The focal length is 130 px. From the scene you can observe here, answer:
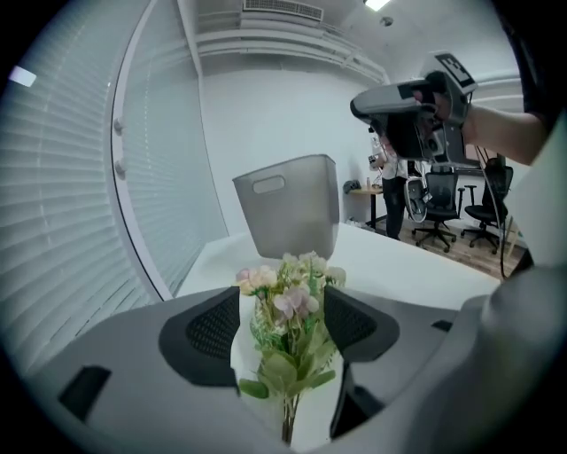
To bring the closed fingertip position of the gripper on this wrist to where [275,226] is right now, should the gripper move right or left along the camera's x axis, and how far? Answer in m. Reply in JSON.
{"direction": "left", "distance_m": 0.030}

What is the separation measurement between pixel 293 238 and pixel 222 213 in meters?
1.196

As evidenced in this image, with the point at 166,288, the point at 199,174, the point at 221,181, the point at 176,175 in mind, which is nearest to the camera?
the point at 166,288

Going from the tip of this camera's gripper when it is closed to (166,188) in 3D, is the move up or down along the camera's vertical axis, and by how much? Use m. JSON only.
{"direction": "up", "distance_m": 0.194}

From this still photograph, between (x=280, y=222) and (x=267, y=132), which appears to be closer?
(x=280, y=222)

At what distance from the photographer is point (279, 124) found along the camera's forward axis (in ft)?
4.534

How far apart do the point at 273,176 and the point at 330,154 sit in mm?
1786

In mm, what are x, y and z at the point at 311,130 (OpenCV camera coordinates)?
(365, -1257, 1519)

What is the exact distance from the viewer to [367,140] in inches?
72.27

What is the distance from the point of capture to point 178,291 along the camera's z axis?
1.105 ft

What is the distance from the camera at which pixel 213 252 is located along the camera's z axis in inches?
21.84

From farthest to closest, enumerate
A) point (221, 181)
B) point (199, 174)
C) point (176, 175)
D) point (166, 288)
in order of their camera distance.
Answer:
point (221, 181)
point (199, 174)
point (176, 175)
point (166, 288)

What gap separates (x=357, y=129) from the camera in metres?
1.736

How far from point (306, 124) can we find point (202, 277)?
194.3 centimetres

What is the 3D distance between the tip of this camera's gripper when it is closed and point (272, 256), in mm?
290

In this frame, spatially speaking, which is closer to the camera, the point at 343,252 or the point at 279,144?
the point at 343,252

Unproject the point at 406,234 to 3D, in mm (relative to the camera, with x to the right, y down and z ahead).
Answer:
(1905, 130, 1642)

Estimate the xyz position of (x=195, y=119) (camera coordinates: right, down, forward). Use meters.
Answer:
(-0.708, -0.860, 0.781)

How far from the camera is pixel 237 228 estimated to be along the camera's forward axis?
1.418 m

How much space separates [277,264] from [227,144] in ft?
4.735

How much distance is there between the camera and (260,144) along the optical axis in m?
1.360

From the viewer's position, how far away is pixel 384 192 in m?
1.318

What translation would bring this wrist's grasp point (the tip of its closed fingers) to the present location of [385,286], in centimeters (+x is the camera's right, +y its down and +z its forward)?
(18.4, 6.1, 9.2)

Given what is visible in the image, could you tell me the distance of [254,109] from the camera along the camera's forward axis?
125.2 cm

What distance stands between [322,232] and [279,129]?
1608 mm

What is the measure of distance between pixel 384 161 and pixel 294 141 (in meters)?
1.101

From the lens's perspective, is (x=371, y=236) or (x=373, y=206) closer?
(x=371, y=236)
